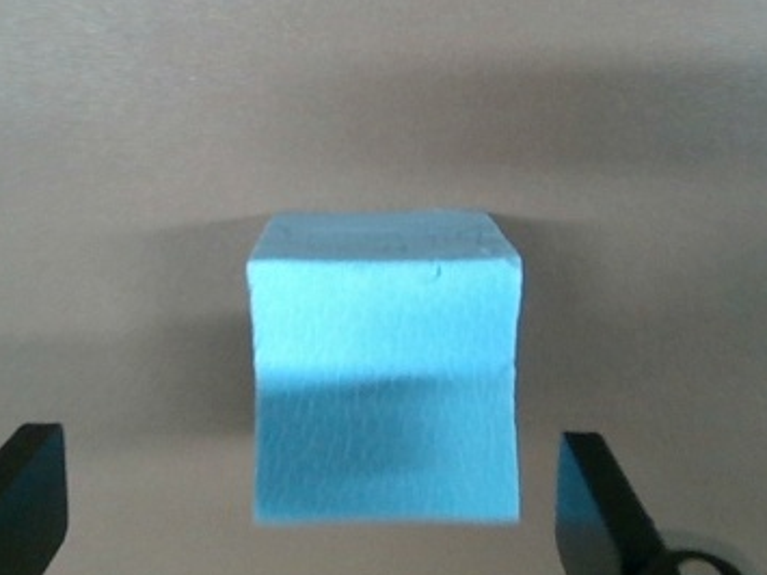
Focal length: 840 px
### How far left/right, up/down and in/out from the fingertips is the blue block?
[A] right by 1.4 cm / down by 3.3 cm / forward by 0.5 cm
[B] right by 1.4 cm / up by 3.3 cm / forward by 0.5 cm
B

